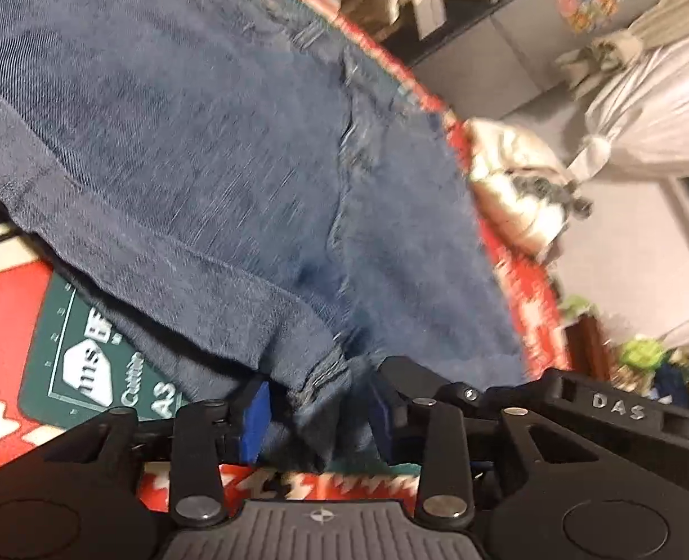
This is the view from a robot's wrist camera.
Which object lies further away from the lens, the spot at [264, 36] or the green cutting mat at [93, 362]? Reply in plain English.
=> Farther: the spot at [264, 36]
What is the distance between the camera and the grey cabinet at [520, 41]? A rough figure will do. Reply in plain English.
=> I'd estimate 146 cm.
Please determine how far apart the spot at [207, 273] and the grey cabinet at [520, 41] are. A rough figure will do. Reply in plain English.
=> Looks like 183 cm.
